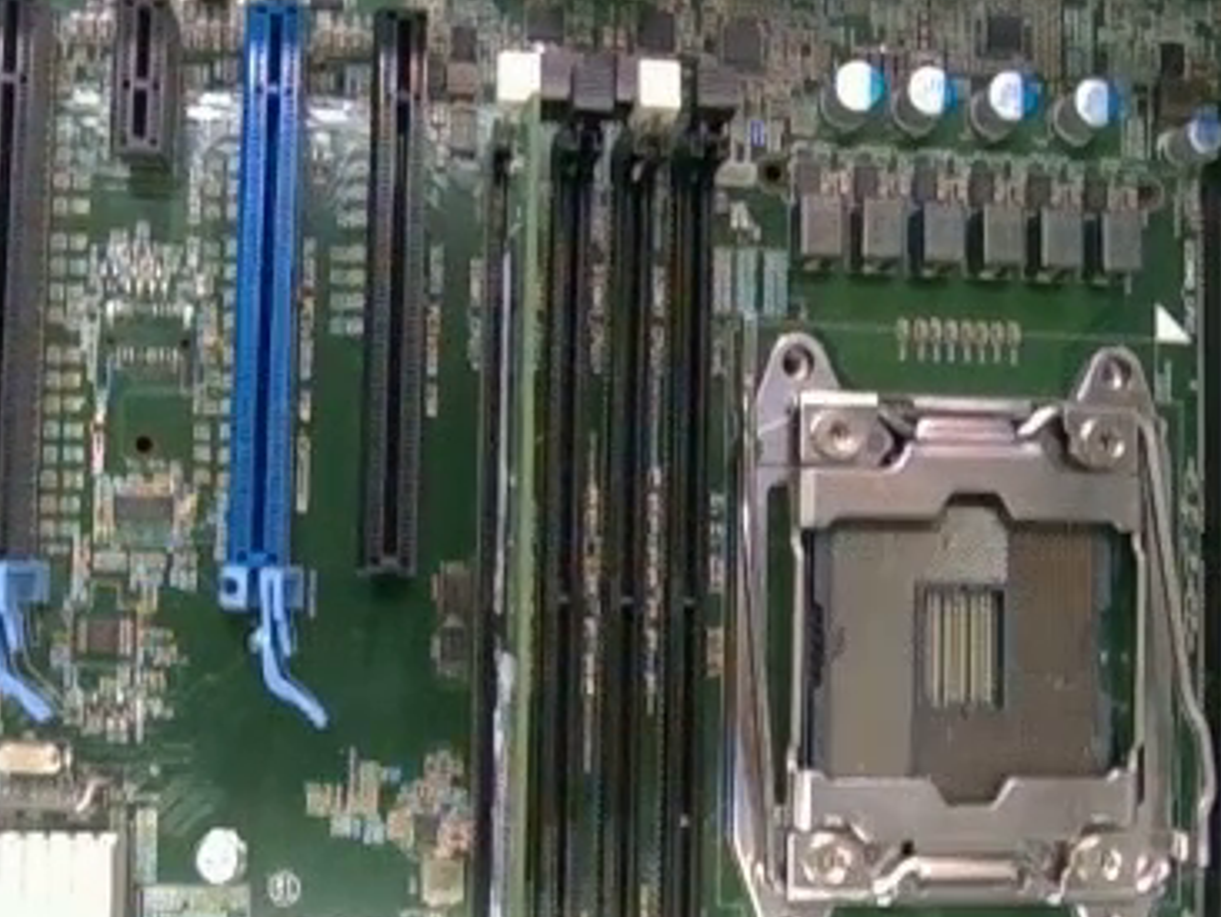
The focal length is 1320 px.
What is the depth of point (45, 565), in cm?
20.9
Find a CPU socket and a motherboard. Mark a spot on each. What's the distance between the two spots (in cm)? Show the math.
CPU socket: at (959, 625), depth: about 21.9 cm
Motherboard: at (625, 355), depth: about 21.8 cm
Gap in the image plane: about 7.2 cm
Depth gap = 21.9 - 21.8 = 0.1 cm
Straight-line distance = sqrt(gap in the image plane^2 + depth gap^2) = sqrt(7.2^2 + 0.1^2) = 7.2 cm
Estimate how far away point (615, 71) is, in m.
0.21
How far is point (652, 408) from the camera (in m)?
0.22
